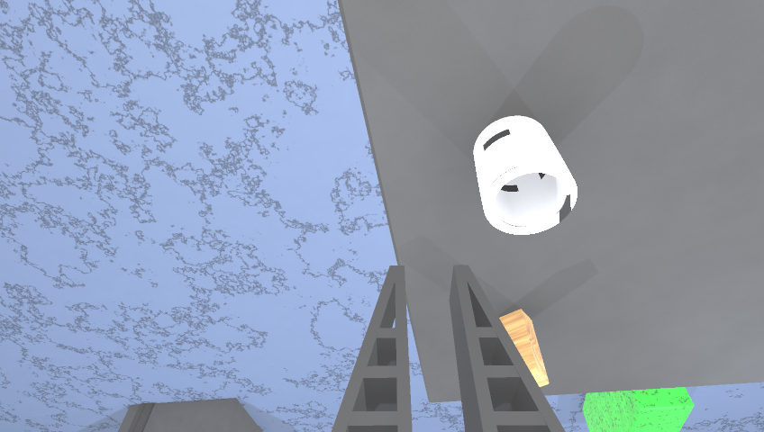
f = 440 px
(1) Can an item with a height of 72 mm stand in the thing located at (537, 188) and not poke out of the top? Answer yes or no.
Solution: No
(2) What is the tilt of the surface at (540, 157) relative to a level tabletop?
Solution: 89 deg
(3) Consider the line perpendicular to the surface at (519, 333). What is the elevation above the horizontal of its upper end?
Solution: 0 deg
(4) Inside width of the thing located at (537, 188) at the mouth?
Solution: 31 mm
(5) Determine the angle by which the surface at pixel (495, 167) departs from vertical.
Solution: 1 deg
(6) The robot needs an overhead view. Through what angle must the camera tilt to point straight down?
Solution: 41 deg
